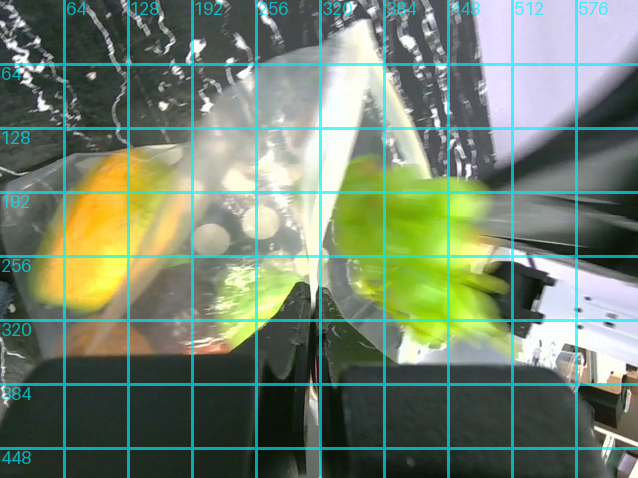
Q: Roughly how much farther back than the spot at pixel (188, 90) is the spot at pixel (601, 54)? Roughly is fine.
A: 237 mm
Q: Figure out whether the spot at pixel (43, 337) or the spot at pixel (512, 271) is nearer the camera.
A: the spot at pixel (43, 337)
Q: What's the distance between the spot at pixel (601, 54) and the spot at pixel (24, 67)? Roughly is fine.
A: 668 mm
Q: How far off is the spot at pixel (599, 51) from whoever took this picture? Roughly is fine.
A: 537 mm
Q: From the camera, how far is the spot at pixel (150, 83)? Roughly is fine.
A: 282 mm
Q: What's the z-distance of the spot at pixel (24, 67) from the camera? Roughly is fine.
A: 234 mm
